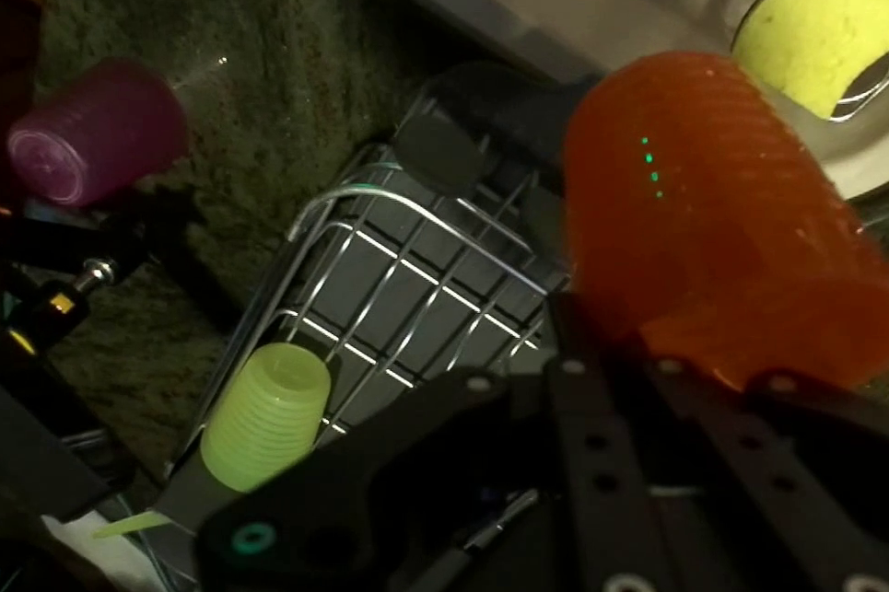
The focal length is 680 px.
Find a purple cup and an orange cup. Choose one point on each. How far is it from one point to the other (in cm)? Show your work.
Purple cup: pixel (98, 132), depth ≈ 39.5 cm
Orange cup: pixel (711, 186), depth ≈ 14.3 cm
Offset in the image plane ≈ 27.1 cm
Depth offset = 39.5 − 14.3 = 25.2 cm
Straight-line distance = √(offset in the image plane² + depth offset²) = √(27.1² + 25.2²) = 37.0 cm
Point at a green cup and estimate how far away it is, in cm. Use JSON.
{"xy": [267, 417], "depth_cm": 43.5}
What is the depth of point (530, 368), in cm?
45.6
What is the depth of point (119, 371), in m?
0.64
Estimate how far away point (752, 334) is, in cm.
13.2
